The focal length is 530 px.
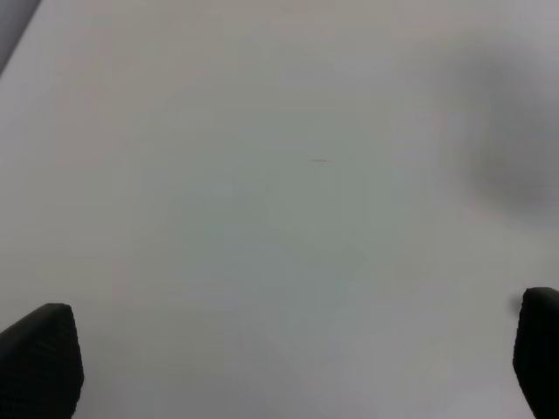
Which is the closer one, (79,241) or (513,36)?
(79,241)

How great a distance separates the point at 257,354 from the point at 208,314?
0.045 meters

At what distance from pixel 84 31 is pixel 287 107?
0.217 meters

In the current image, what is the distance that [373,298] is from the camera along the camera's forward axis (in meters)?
0.389

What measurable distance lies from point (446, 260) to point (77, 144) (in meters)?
0.314

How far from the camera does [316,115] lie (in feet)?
1.579

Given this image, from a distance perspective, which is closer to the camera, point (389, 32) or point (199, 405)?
point (199, 405)

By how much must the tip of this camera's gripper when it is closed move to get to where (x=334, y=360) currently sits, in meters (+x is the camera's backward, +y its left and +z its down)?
(-0.242, -0.032, 0.074)

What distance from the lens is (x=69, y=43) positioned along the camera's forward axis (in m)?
0.514

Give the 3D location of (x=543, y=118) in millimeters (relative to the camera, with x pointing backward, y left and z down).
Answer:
(-495, -241, -85)

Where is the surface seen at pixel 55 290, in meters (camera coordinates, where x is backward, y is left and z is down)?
(-0.378, 0.159, 0.056)

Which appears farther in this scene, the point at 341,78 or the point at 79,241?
the point at 341,78

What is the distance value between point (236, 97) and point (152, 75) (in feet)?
0.269

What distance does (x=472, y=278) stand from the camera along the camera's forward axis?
1.319 feet

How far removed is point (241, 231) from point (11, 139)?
0.211m

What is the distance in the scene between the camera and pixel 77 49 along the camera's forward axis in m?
0.511

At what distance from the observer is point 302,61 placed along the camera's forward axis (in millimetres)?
518

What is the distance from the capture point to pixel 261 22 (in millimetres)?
546

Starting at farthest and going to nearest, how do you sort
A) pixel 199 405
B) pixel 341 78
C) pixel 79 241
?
pixel 341 78 > pixel 79 241 > pixel 199 405

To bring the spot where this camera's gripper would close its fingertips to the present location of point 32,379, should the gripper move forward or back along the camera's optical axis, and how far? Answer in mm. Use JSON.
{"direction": "back", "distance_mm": 20}

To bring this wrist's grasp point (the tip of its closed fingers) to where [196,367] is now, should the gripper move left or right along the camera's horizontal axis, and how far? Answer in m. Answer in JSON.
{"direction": "left", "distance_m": 0.061}

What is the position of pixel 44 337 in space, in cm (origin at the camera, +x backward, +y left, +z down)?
(-10.4, 4.6, 2.5)

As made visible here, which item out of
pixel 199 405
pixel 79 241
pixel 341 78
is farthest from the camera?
pixel 341 78

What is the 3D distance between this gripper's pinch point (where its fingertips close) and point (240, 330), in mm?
258

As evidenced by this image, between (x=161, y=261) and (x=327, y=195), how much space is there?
0.465ft

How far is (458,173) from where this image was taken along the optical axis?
17.93 inches

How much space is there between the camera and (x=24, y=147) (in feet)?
1.457
